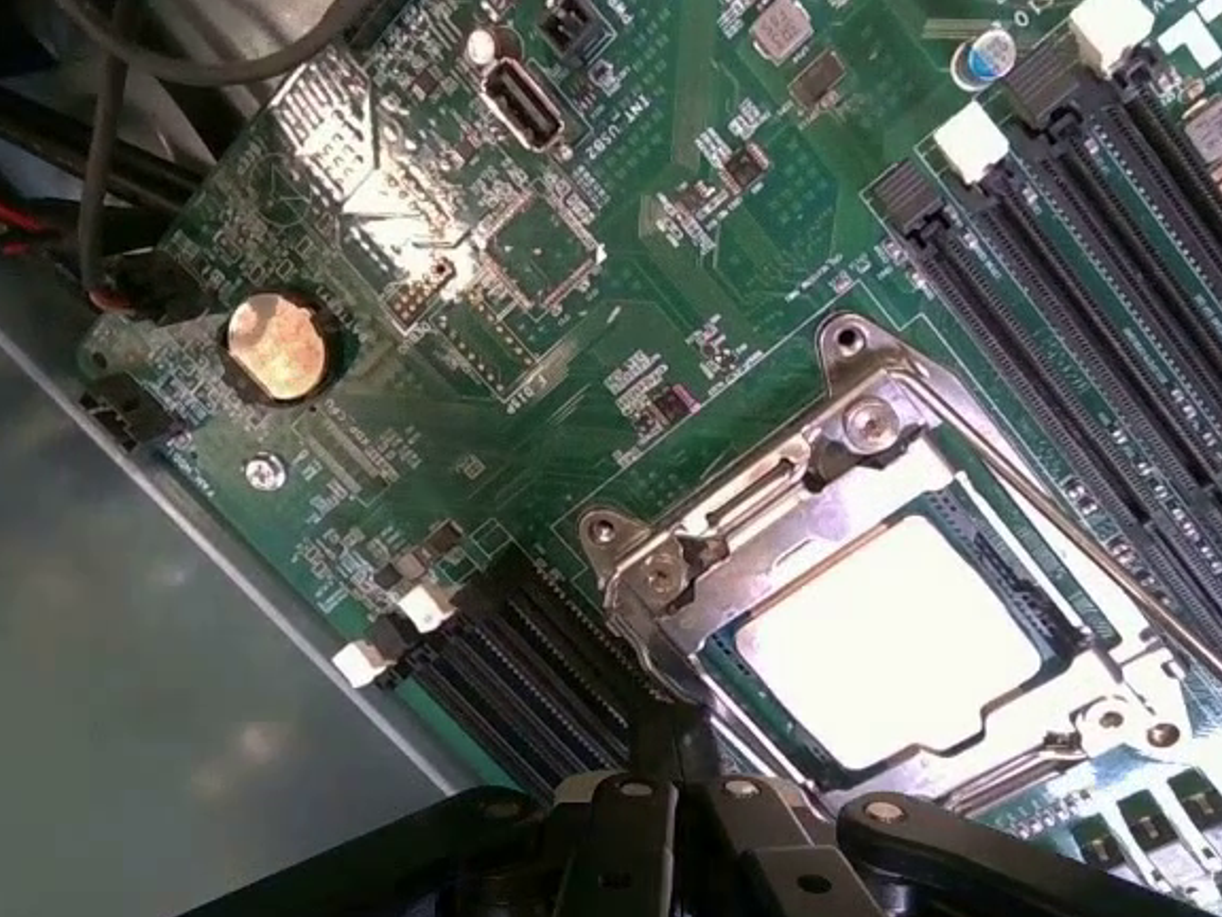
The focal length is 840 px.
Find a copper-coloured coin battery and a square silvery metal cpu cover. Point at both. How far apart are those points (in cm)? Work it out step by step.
Copper-coloured coin battery: at (272, 344), depth ≈ 15.3 cm
Square silvery metal cpu cover: at (887, 610), depth ≈ 14.6 cm
Offset in the image plane ≈ 12.0 cm
Depth offset = 15.3 - 14.6 = 0.7 cm
Straight-line distance = √(offset in the image plane² + depth offset²) = √(12.0² + 0.7²) = 12.0 cm
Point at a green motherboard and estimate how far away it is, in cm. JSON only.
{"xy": [556, 251], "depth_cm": 14.3}
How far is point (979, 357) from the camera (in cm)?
13.4
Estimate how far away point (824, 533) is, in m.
0.143
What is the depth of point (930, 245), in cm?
11.7
